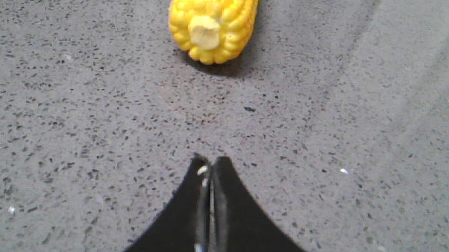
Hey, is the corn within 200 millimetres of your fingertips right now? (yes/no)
yes
